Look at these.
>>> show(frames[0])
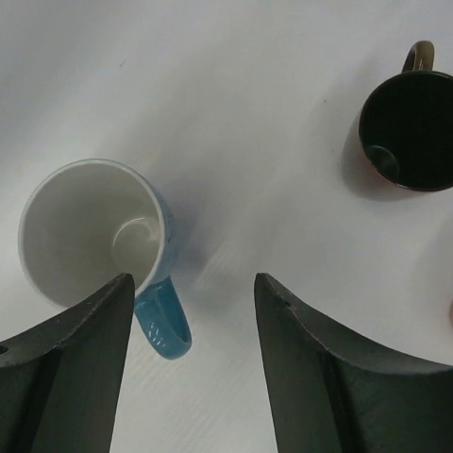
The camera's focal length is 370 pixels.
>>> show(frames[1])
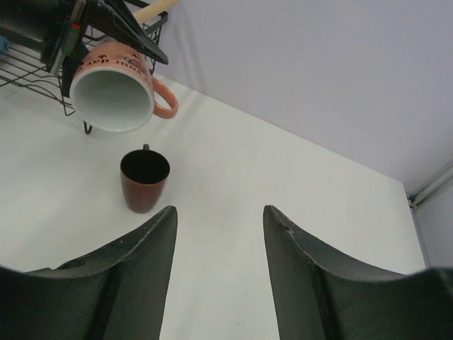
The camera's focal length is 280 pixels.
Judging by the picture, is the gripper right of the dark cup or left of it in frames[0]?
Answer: Left
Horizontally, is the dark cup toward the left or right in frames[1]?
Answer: Left
